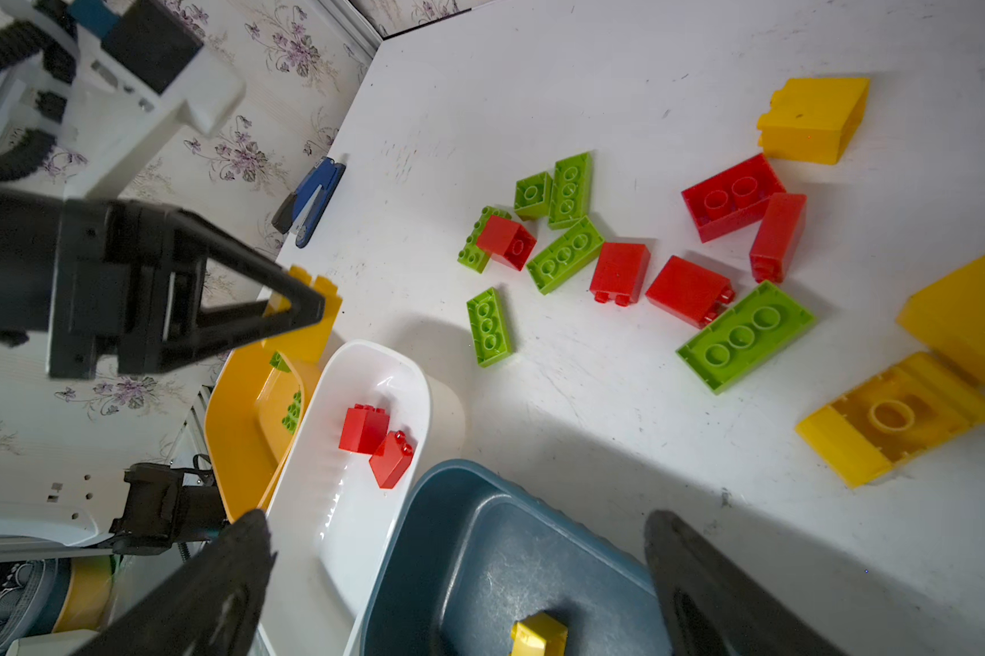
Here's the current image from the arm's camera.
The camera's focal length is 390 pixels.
**Which direction, right or left, do you sweep the square green brick at pixel column 765, row 320 to get it closer to the gripper, as the camera sees it?**
left

**Shifting the gripper to the camera's right: is that moving closer to the square green brick at pixel column 765, row 320?**
yes

**In a top-to-bottom list of what's in the photo, would the hollow yellow brick at pixel column 808, row 127 be placed ahead of the red lego at pixel column 689, row 292?**
yes

**Someone sees this photo directly on a screen. Which half, right or left, should they look at to find the red lego at pixel column 689, row 292?**
right

**If the image is revealed gradually from the bottom up, which of the square green brick at pixel column 765, row 320 or the hollow yellow brick at pixel column 808, row 127 appears first?**
the square green brick

